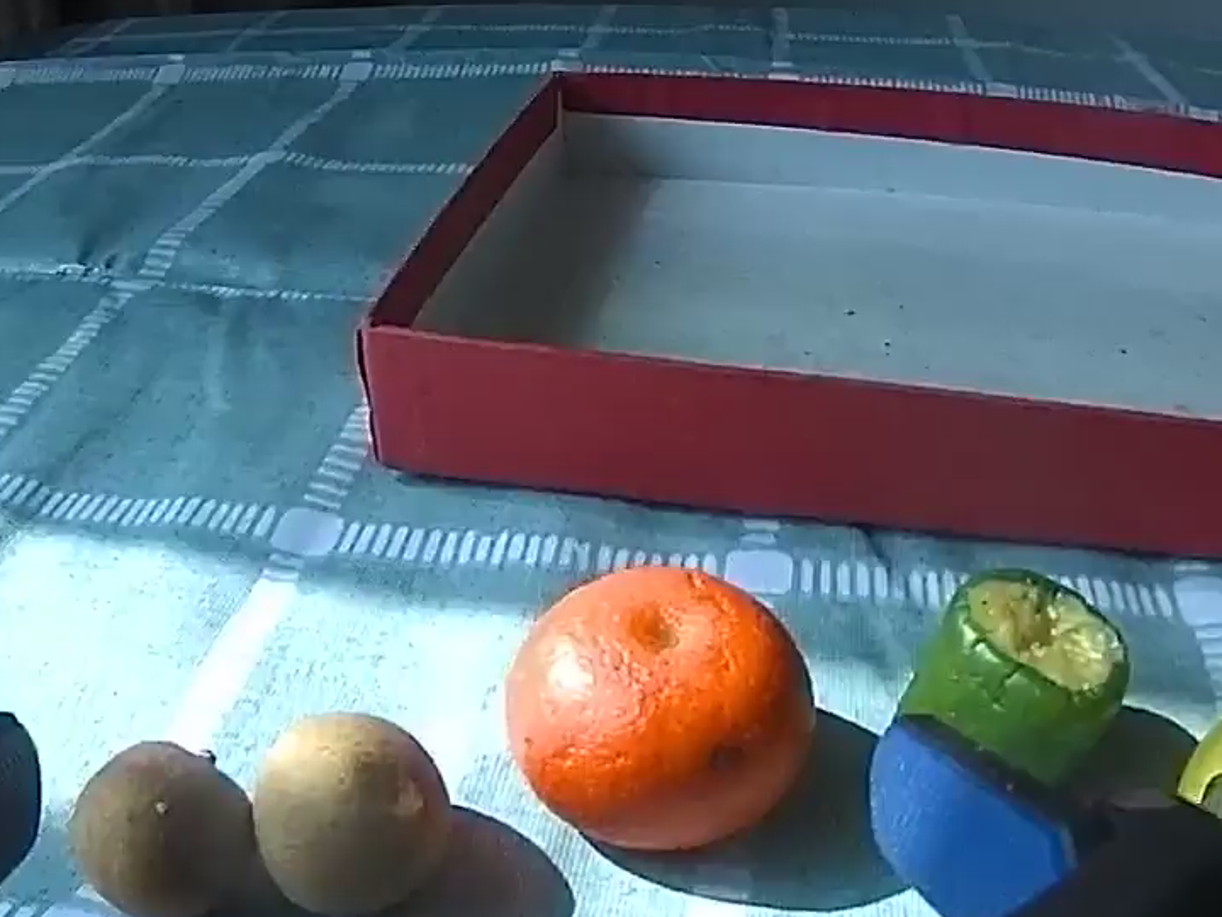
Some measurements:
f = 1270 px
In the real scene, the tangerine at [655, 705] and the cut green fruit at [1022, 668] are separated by 0.055 m, point to point.
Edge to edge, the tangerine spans 0.044 m.
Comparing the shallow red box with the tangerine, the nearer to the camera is the tangerine.
